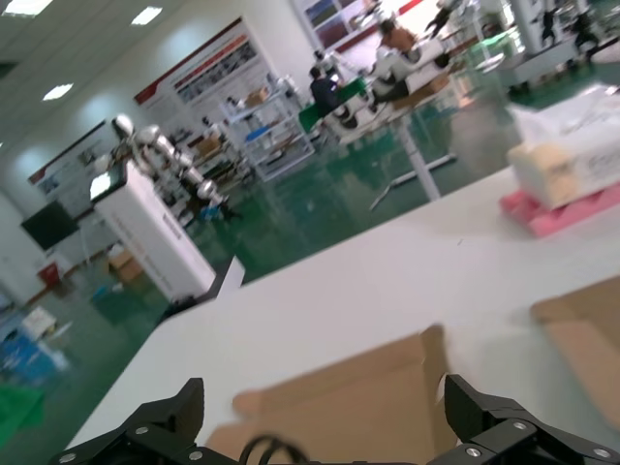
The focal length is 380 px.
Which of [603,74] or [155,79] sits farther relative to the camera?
[155,79]

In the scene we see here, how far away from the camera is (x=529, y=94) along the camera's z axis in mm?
3209

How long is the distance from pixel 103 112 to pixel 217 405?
815.2 cm

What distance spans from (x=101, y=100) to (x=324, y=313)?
8.152 metres

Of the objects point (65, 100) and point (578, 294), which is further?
point (65, 100)

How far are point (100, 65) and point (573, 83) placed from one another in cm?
752.9

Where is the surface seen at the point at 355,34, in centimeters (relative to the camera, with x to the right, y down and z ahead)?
(79.0, -364.8, 687.6)

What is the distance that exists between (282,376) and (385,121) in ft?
5.316

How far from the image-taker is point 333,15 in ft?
22.315

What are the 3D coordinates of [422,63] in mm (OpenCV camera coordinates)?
(511, -786, 1733)

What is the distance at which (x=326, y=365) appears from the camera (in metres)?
0.523

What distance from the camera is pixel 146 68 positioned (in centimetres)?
710.9

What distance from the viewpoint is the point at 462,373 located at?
0.398m

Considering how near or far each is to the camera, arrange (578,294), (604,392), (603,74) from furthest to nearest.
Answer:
(603,74) → (578,294) → (604,392)

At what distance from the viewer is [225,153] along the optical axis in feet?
24.330

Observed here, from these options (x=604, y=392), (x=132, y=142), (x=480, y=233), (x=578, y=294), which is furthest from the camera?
(x=132, y=142)

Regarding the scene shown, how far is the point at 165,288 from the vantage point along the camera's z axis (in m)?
2.487

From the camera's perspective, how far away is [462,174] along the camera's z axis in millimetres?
2567

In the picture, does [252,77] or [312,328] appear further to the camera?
[252,77]

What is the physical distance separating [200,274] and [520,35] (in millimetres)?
3109

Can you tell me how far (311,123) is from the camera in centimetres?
637.3

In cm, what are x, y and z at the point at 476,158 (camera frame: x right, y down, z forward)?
(116.2, -53.8, 267.1)

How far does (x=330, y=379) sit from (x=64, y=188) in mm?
8287
